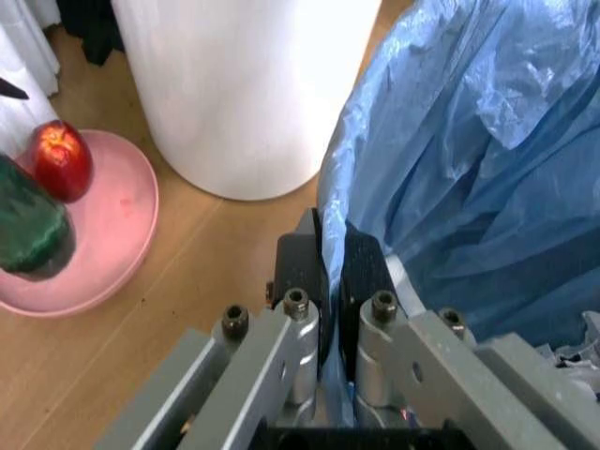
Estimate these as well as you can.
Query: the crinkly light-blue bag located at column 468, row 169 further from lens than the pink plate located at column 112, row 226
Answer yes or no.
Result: no
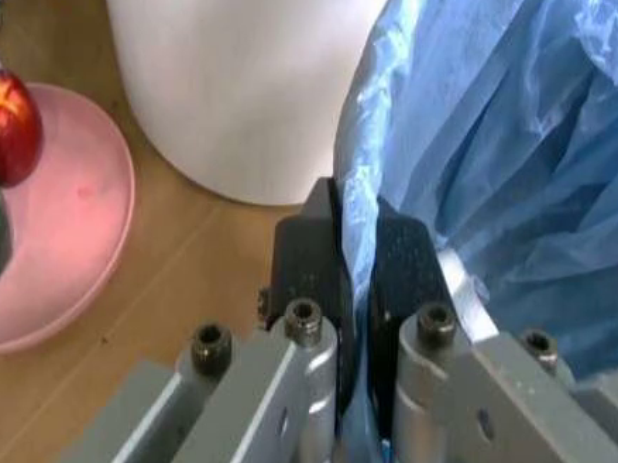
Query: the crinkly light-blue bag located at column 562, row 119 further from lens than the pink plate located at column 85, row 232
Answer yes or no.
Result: no
